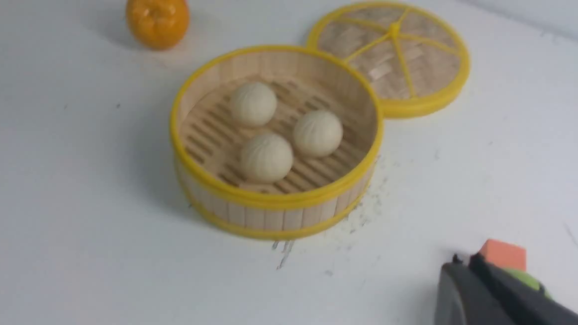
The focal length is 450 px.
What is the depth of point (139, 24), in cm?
58.4
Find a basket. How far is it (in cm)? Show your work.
Location: (289, 209)
Opposite edges: (172, 142), (380, 142)
Size in the image = 380 - 172 = 208 px
Real size ≈ 20.4 cm
Depth = focal length · real size / size in the image = 450 · 20.4 / 208 = 44.1 cm
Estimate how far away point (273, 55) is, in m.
0.53
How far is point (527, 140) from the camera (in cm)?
53.8
